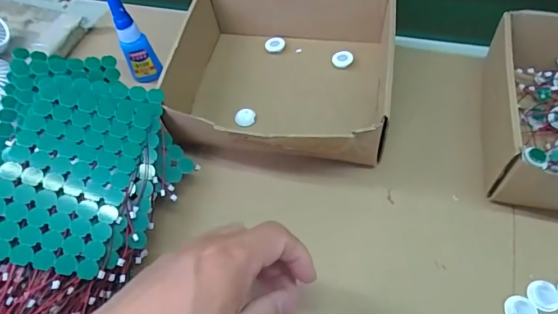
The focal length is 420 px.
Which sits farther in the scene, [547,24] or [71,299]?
[547,24]

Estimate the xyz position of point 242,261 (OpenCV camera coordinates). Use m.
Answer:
(-0.021, 0.060, 0.240)

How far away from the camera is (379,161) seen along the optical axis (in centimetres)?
39.3

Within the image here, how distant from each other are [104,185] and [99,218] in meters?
0.027

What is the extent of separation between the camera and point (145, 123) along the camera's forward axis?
354 millimetres

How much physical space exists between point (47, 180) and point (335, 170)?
0.245 m

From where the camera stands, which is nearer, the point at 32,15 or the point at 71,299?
the point at 71,299

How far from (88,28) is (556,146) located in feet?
1.752

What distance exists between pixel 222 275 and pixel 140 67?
0.310 meters

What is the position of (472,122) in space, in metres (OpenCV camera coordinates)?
(0.190, -0.034, 0.410)

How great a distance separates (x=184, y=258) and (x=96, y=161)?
0.457 feet

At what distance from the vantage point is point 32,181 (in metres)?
0.311

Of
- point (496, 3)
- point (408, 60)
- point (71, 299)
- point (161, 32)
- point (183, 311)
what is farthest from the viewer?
point (496, 3)

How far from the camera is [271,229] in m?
0.263

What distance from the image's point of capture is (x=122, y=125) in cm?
34.6

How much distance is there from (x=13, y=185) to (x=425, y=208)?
0.332 metres

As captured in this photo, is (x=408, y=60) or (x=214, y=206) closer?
(x=214, y=206)

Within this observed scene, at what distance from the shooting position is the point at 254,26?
508 millimetres

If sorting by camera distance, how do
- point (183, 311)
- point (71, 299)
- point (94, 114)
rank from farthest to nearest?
point (94, 114)
point (71, 299)
point (183, 311)

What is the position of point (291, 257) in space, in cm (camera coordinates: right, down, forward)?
(0.8, 6.6, 27.2)

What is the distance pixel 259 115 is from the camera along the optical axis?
43.4cm

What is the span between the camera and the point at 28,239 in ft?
0.977

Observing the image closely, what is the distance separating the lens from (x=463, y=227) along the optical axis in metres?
0.355
